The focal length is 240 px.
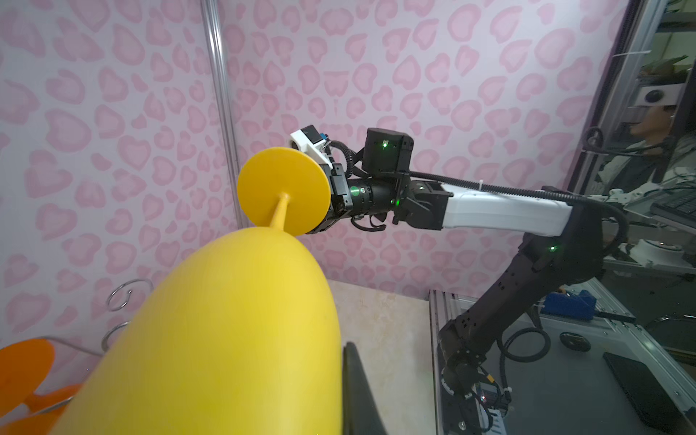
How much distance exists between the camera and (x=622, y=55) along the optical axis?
0.502m

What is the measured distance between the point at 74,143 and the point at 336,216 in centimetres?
56.0

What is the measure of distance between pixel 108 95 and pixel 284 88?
1.387 feet

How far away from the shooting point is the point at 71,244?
493 mm

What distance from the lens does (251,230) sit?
0.299 feet

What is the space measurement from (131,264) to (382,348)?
2.196 ft

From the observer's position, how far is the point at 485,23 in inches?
22.57

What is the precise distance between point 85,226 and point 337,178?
56.5cm

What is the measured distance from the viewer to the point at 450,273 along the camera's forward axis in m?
0.815

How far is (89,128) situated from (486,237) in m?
1.020

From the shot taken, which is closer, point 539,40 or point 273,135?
point 539,40

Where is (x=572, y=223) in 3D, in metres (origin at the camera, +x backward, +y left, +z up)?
(-0.338, -0.325, -0.007)

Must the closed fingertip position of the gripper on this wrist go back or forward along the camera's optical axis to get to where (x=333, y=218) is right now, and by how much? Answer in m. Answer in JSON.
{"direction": "forward", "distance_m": 0.242}

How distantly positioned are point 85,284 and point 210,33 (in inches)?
27.37

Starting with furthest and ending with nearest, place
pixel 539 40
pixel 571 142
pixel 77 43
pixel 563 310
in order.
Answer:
pixel 563 310 > pixel 571 142 > pixel 539 40 > pixel 77 43

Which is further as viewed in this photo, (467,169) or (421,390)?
(467,169)

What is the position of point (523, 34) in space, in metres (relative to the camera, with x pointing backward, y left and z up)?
(-0.558, -0.426, 0.393)

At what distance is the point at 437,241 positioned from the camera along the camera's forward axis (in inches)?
31.11

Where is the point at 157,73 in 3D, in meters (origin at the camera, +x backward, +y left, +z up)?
(-0.617, 0.458, 0.344)

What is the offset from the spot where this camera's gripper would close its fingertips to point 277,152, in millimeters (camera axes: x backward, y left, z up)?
(-74, 41, 93)

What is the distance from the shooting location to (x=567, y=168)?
0.617 metres

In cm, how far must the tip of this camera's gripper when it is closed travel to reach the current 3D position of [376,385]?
57.1

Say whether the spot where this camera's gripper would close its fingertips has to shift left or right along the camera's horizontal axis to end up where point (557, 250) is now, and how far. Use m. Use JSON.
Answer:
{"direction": "right", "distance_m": 0.322}

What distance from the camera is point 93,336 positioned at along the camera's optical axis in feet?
1.779

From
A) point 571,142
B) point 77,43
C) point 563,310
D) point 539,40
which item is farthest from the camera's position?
point 563,310

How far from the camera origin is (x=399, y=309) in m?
0.769

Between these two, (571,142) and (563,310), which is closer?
(571,142)
